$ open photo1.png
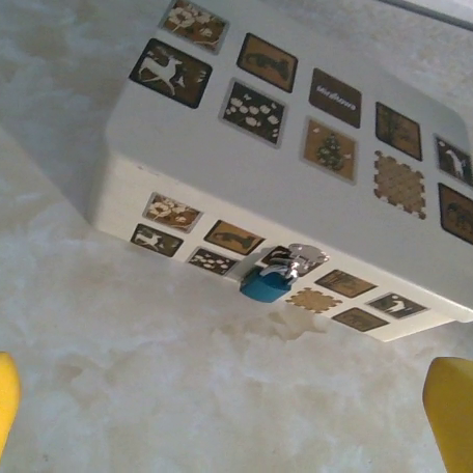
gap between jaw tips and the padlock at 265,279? 16.1 centimetres.
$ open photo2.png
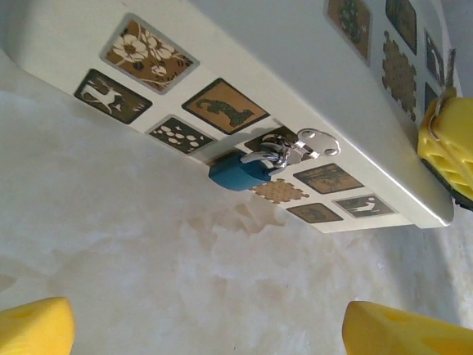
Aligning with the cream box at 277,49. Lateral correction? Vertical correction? Right: 2.3 centimetres, then up: 7.0 centimetres.
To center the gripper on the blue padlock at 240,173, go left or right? Right.
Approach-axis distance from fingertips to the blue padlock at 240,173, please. 9.1 centimetres.
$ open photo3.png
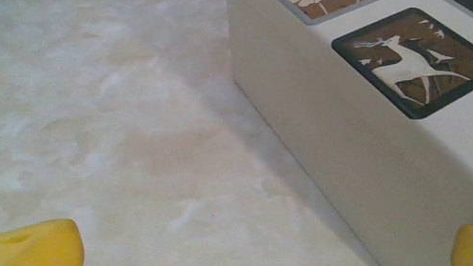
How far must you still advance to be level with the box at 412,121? 2.0 centimetres.
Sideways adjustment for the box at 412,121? Right: 4.0 centimetres.
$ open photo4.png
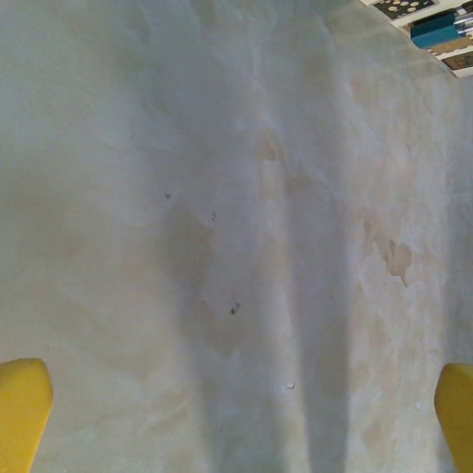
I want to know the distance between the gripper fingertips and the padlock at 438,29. 23.4 centimetres.
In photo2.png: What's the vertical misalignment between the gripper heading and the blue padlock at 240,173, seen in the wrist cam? Up: 0.9 centimetres.
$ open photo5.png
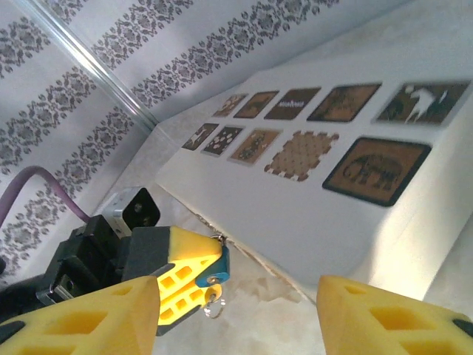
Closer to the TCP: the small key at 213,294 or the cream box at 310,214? The cream box.
